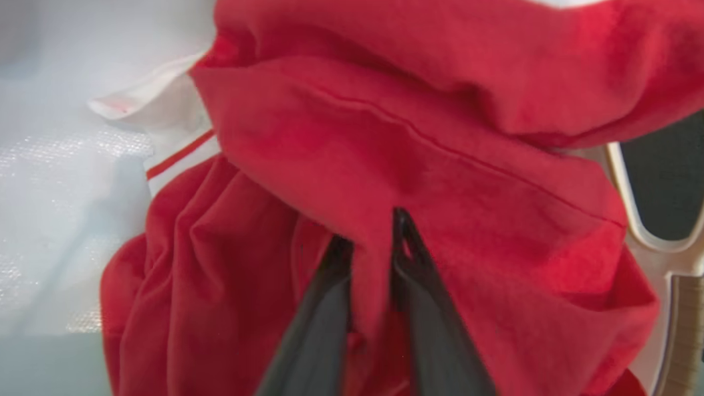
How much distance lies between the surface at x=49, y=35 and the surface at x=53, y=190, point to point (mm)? 54
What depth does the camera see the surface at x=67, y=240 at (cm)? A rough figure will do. 12
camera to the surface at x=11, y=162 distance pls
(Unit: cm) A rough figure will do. 11
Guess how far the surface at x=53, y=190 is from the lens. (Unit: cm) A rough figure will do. 12
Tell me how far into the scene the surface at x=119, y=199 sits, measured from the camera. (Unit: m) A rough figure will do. 0.13
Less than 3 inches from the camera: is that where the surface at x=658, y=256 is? No
